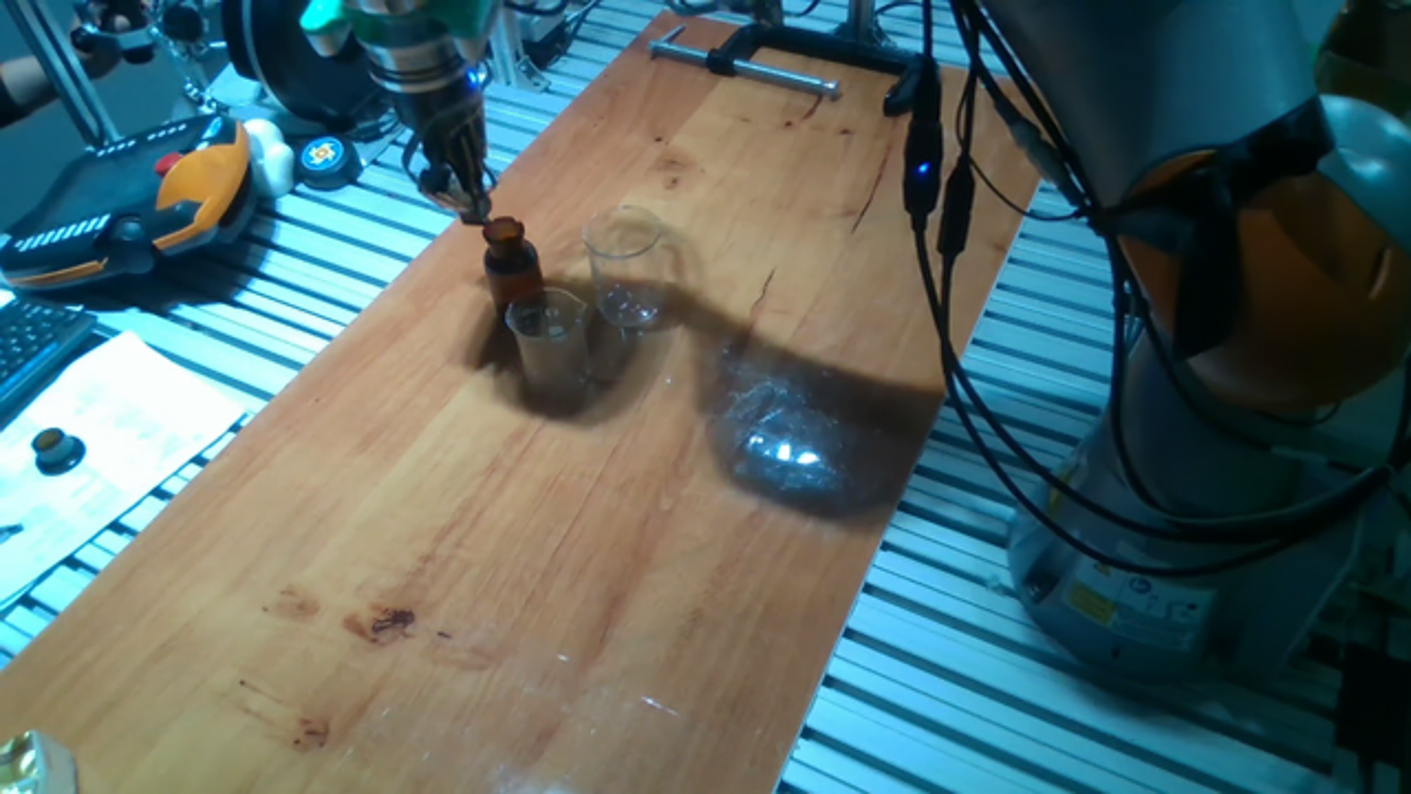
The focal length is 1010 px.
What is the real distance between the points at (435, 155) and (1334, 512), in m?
0.721
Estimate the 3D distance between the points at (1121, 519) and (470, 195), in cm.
60.8
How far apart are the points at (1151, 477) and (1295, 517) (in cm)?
8.6
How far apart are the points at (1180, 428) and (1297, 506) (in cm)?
8.2
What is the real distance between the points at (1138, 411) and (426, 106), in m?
0.587
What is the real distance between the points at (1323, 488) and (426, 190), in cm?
70.3
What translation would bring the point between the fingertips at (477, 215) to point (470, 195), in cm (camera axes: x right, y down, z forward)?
0.5, -0.9, -4.8
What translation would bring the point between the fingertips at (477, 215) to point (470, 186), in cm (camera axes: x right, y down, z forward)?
0.6, -1.6, -5.4
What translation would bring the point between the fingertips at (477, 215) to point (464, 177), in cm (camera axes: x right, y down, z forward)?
0.3, -2.2, -6.5
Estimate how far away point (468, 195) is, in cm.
91.1
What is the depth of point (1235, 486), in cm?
63.4
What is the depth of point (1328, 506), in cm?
64.0
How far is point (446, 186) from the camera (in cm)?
85.9
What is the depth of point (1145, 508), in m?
0.659
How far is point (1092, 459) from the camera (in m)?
0.697
